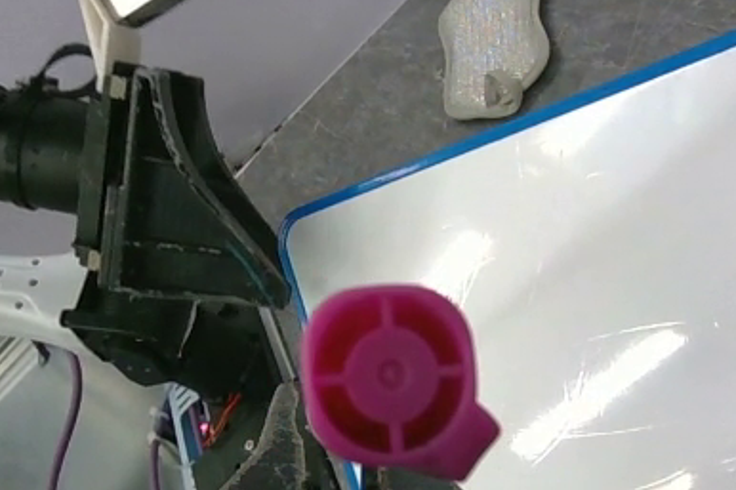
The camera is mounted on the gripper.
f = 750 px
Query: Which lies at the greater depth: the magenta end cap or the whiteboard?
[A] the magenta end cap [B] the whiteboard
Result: [B]
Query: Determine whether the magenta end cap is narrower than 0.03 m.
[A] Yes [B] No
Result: [A]
